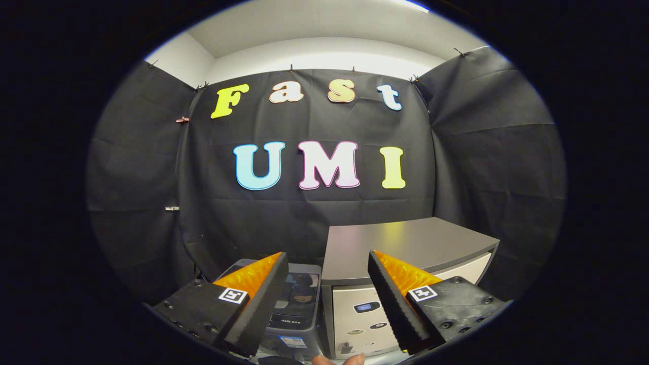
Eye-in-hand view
**Question:** The small grey-blue washing machine @ x=299, y=304 — depth?
**Answer:** ~14.3 inches

**Question:** hey which is further back, the point at x=307, y=222 or the point at x=250, y=293
**Answer:** the point at x=307, y=222

**Question:** What distance is the point at x=279, y=148 from the camera at?
**Answer:** ~35.2 inches

**Question:** Could you tell me how far apart the point at x=320, y=85 and the small grey-blue washing machine @ x=299, y=304 really are?
**Answer:** ~53.0 inches

**Question:** Camera-to-point at x=416, y=135 range?
**Answer:** ~37.0 inches

**Question:** I'd like the distance from the camera to the point at x=320, y=85.
**Answer:** ~37.3 inches

